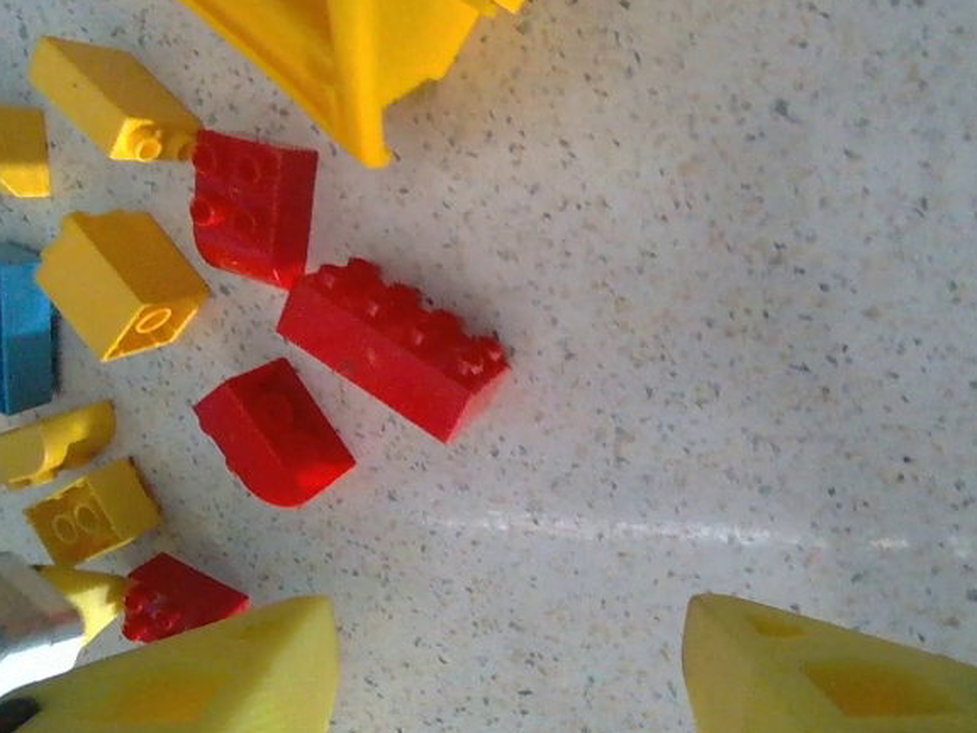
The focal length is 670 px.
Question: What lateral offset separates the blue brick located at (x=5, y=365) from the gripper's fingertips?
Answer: 19.5 cm to the left.

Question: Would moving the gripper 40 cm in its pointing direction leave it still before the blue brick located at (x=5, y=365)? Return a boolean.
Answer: False

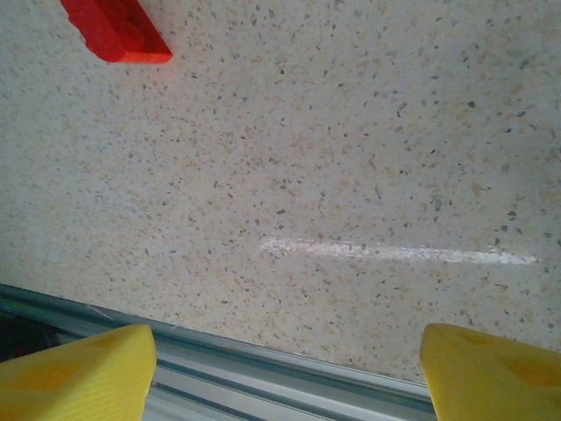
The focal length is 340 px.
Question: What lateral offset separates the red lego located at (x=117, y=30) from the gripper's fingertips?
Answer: 8.3 cm to the left.

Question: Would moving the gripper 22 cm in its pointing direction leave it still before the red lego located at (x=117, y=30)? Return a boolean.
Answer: False

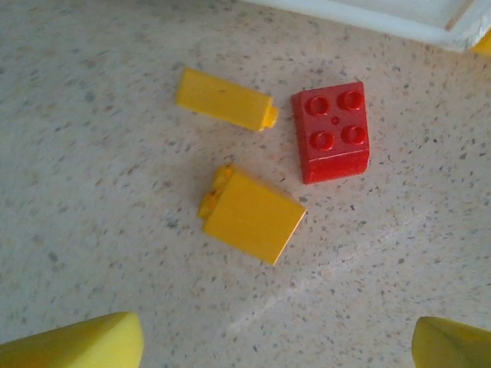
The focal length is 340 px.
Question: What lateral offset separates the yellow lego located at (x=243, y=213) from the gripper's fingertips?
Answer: 1.5 cm to the left.

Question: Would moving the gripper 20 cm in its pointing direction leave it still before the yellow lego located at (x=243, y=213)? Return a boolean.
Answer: False

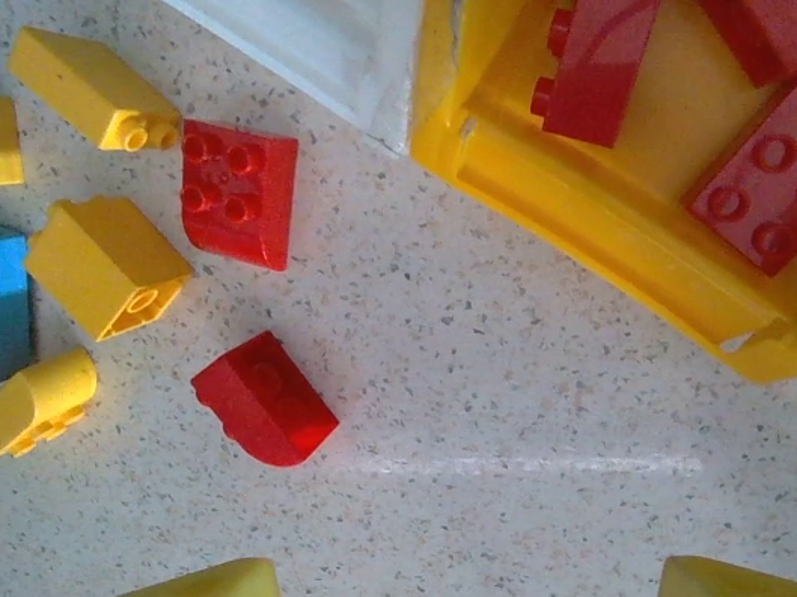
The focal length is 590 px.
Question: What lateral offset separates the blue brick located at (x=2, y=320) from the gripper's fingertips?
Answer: 19.0 cm to the left.

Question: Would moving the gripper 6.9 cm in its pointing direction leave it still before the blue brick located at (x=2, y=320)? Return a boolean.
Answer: True

